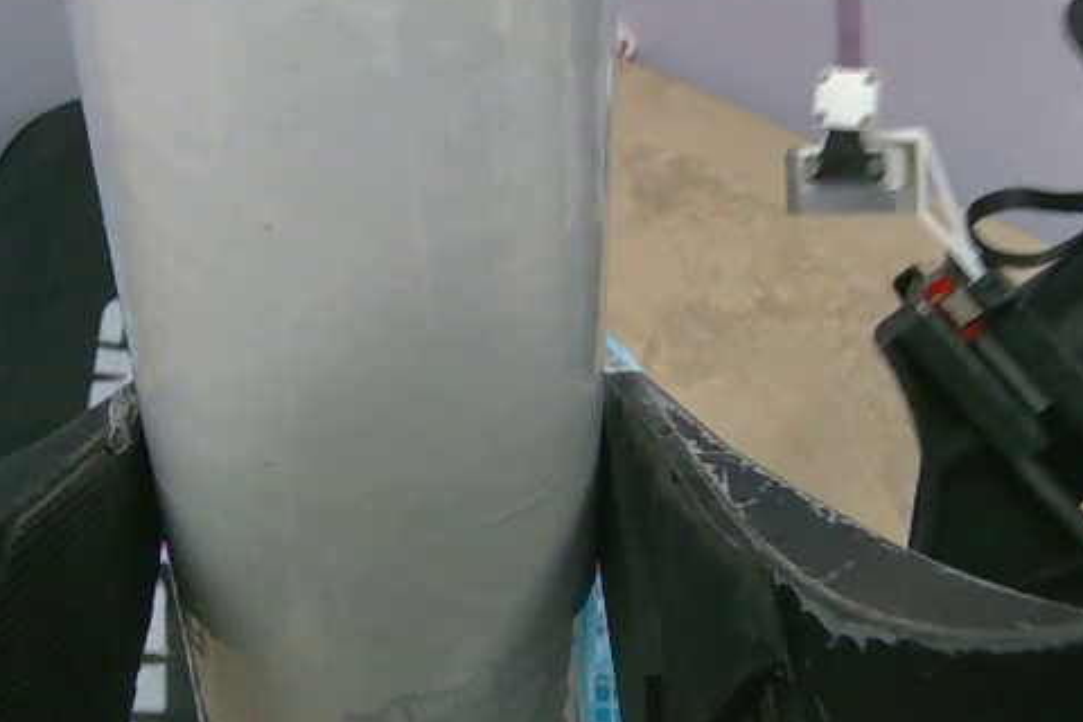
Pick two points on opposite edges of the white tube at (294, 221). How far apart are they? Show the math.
Actual size: about 5.3 cm
Edges: (109, 221), (603, 221)
Apparent size = 603 - 109 = 494 px
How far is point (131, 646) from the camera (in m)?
0.115
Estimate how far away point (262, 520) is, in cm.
10.4
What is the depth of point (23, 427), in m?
0.477
